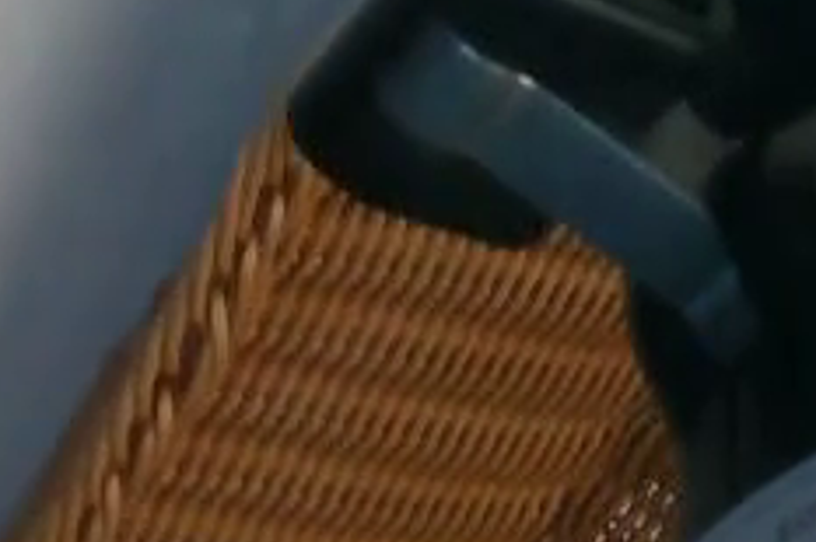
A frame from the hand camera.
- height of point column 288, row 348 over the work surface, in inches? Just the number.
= 0.6
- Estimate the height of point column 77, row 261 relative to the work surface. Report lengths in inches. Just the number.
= 0.0
